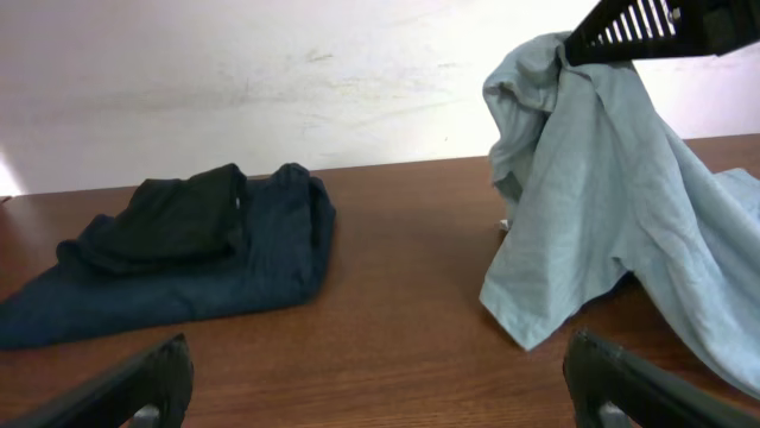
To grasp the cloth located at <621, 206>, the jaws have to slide right.
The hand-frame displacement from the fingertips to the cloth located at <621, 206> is 0.158 m to the right, 0.034 m down and 0.158 m forward.
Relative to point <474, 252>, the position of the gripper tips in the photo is lower.
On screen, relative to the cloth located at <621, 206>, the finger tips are lower.
